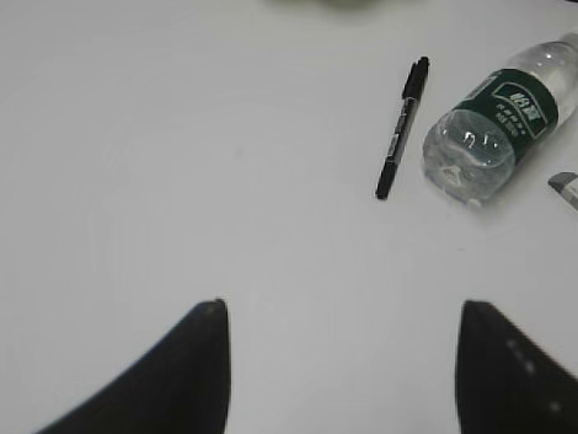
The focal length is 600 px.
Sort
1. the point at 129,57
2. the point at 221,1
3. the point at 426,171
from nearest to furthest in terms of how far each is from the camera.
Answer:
the point at 426,171 → the point at 129,57 → the point at 221,1

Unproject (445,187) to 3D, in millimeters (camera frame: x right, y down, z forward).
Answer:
(108, -20, 412)

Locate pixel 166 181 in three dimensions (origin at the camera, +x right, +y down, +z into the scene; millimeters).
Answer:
(-84, -25, 423)

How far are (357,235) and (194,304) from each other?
111 mm

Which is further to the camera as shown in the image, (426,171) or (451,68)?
(451,68)

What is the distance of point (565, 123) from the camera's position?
0.440 m

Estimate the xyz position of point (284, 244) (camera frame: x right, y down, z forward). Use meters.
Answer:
(-0.003, 0.017, 0.393)

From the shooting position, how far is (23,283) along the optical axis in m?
0.385

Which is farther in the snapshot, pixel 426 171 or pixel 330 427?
pixel 426 171

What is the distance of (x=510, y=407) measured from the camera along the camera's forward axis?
0.088 m

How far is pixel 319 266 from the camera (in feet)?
1.258

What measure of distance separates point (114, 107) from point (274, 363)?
0.234 metres

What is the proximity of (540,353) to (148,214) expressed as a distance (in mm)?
341

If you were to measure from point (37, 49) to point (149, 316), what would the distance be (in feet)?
0.857

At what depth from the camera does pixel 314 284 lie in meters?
0.377

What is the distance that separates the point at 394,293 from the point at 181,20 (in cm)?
30.2

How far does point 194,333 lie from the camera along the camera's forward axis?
10.3cm

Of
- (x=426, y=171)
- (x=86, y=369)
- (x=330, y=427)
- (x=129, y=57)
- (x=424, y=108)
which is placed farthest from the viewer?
(x=129, y=57)

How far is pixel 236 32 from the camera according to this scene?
505 millimetres

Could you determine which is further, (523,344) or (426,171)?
(426,171)

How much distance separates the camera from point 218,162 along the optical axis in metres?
0.431

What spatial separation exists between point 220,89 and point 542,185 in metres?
0.249

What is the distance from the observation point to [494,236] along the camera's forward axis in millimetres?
390
